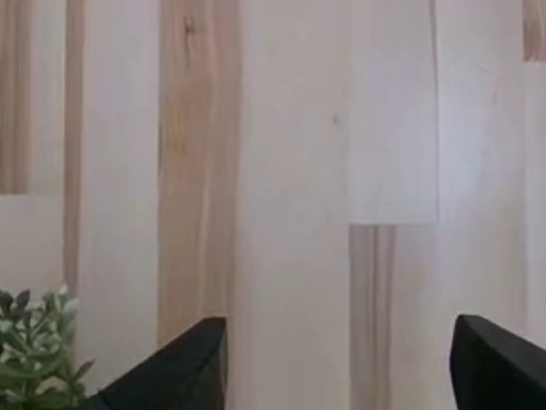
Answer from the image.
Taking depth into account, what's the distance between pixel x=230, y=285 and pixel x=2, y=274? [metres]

About 0.106 metres

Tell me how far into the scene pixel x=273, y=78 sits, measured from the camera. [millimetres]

About 298 millimetres

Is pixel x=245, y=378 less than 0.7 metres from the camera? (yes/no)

Yes

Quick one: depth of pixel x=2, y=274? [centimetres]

About 28.5 centimetres

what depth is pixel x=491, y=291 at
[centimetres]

About 29.2 centimetres

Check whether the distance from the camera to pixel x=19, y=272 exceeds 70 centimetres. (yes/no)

No

